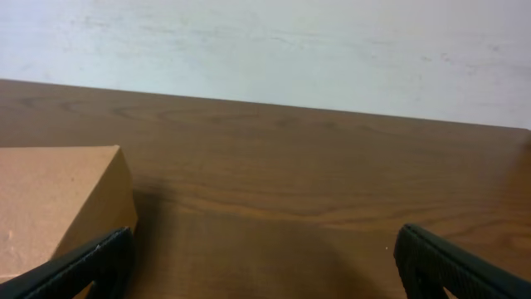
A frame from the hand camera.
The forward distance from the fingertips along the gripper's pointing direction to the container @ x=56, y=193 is 3.5 inches.
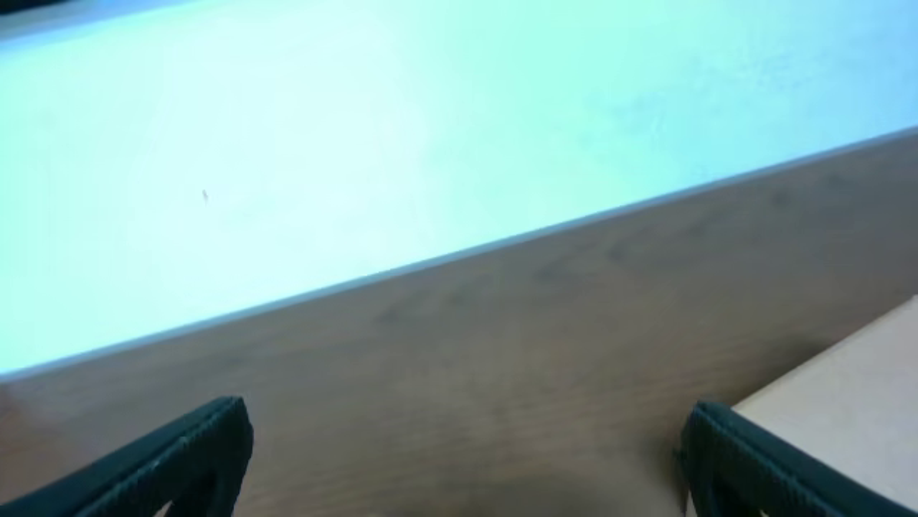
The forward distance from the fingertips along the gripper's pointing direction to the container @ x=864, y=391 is 5.1 inches.
